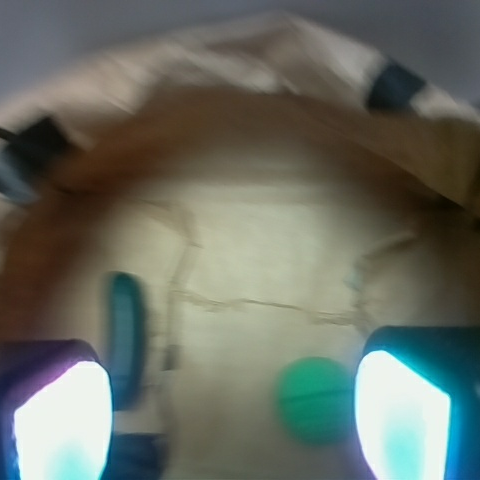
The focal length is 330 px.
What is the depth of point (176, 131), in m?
0.176
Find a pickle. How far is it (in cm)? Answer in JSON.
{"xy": [124, 335], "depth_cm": 17.7}
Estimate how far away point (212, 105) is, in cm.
14.7
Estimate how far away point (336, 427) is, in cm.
14.3
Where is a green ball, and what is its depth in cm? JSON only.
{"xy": [314, 401], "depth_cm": 14.6}
